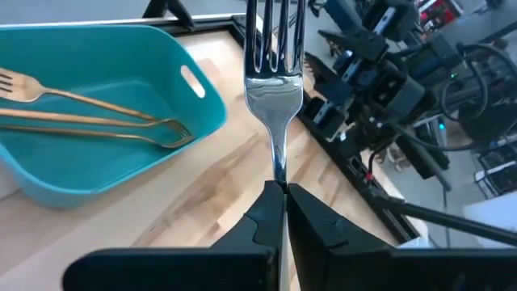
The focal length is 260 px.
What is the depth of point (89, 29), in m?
0.250
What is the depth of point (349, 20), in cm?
86.4
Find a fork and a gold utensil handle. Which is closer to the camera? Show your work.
Fork: pixel (273, 81), depth ≈ 10.3 cm
Gold utensil handle: pixel (77, 97), depth ≈ 23.9 cm
Depths: 10.3 < 23.9
Answer: fork
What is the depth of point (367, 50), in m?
0.320
